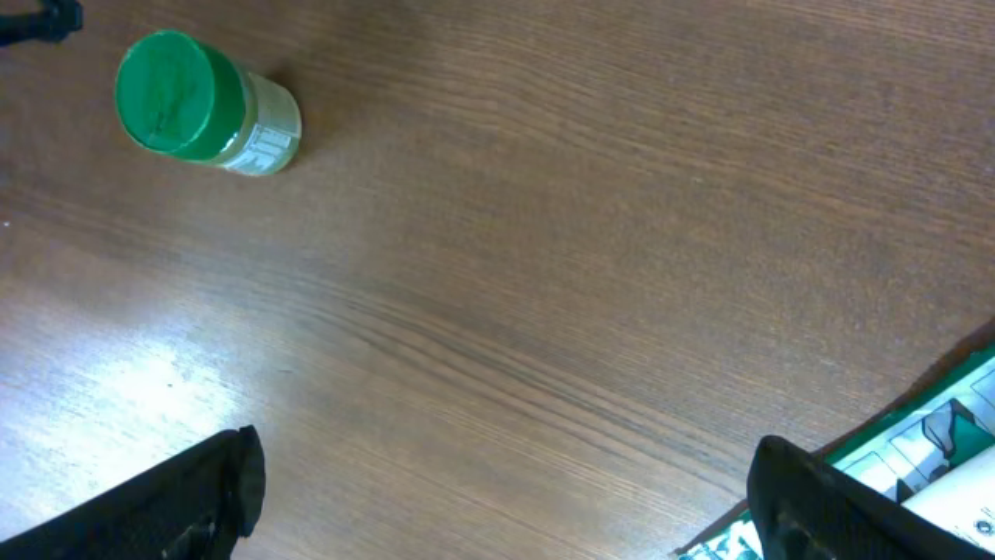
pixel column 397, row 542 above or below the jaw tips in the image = below
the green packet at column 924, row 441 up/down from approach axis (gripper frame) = down 4.6 in
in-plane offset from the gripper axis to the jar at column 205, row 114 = left 6.1 in, then up 1.6 in
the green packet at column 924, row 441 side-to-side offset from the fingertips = right 9.0 in
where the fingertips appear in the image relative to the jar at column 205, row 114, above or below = below
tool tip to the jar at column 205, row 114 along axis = 8.2 in
